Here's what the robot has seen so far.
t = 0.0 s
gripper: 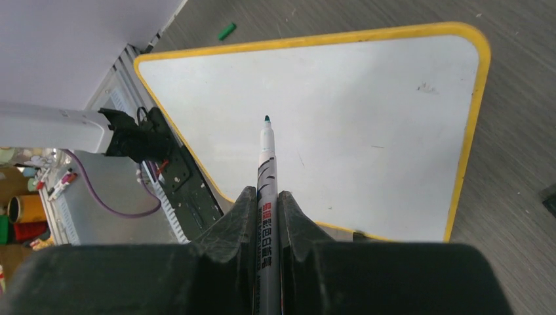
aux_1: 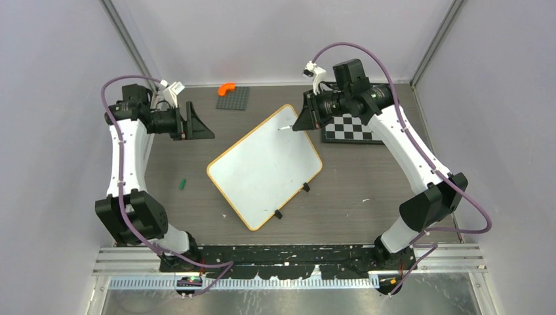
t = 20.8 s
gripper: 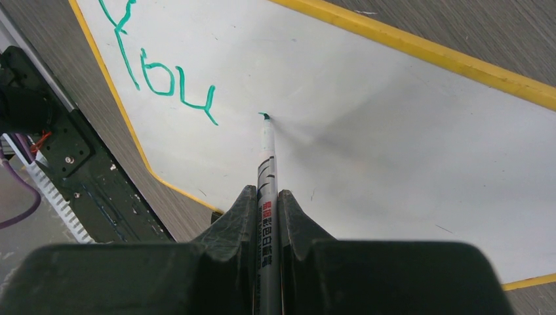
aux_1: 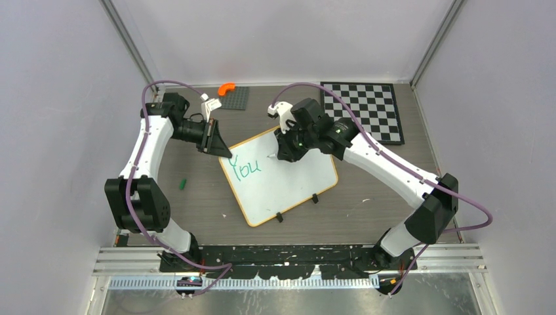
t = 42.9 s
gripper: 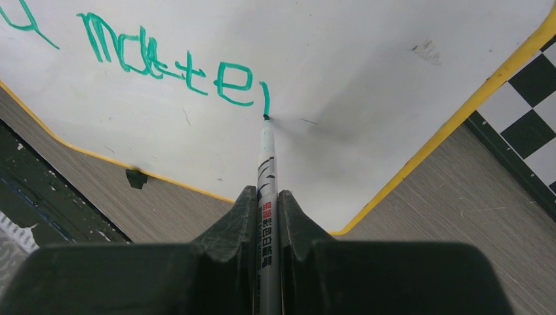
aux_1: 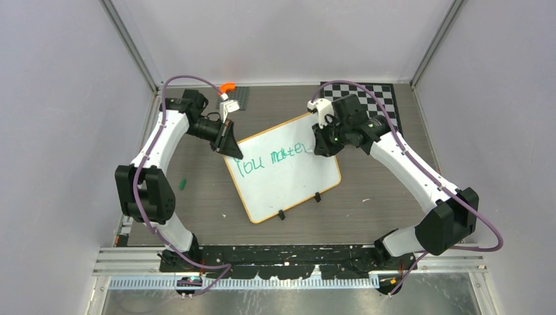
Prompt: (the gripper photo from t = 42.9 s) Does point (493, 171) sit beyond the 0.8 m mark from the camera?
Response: No.

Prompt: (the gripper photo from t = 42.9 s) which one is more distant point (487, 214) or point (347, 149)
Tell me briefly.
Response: Point (487, 214) is more distant.

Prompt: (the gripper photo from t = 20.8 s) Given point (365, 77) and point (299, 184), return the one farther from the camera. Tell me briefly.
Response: It would be point (299, 184).

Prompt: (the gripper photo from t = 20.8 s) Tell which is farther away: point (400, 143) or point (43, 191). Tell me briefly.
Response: The more distant is point (43, 191).

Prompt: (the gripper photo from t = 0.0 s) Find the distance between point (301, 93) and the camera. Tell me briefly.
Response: I'd estimate 0.245 m.

